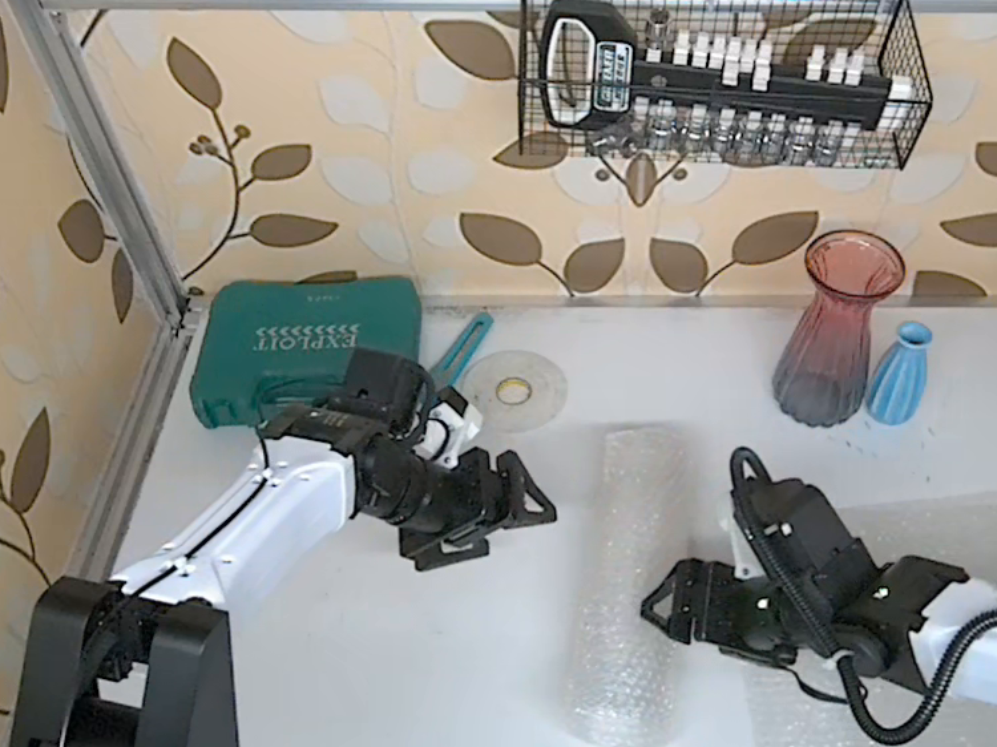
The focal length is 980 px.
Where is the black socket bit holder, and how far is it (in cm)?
(693, 91), 85.2 cm
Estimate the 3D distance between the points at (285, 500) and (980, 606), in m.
0.427
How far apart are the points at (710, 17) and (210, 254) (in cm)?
67.4
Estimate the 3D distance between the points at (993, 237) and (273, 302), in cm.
87.4
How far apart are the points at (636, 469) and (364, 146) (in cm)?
47.3
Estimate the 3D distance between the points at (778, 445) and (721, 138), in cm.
36.4
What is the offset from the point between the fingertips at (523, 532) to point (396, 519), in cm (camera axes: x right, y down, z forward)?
-9.3, -2.5, -11.0
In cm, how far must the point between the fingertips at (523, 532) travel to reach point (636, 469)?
14.8
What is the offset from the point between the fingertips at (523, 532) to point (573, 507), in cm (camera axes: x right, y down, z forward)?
4.5, -0.6, 15.2
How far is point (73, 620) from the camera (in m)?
0.471
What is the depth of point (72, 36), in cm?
99.0
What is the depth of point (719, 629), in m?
0.768
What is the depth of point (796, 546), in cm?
68.0
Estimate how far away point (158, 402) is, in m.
1.171
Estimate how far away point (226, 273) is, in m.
1.237
